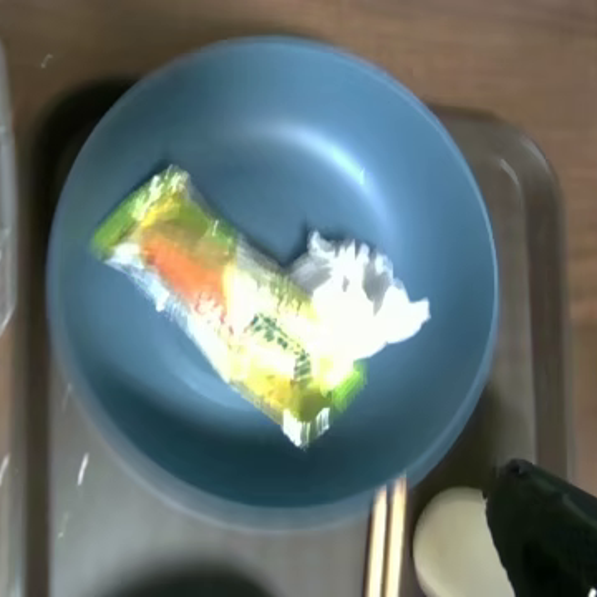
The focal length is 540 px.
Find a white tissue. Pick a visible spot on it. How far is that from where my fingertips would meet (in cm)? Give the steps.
Where the fingertips would meet: at (225, 490), depth ≈ 9.5 cm
White tissue: at (372, 317), depth ≈ 24.6 cm
Ahead = object depth - fingertip depth = 24.6 - 9.5 = 15.1 cm
Right of the fingertips ≈ 6.6 cm
Down from the fingertips ≈ -2.6 cm
Distance = √(ahead² + right² + down²) = √(15.1² + 6.6² + (-2.6)²) = 16.7 cm
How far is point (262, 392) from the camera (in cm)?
23.9
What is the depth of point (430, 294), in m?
0.272
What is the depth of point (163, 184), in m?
0.241
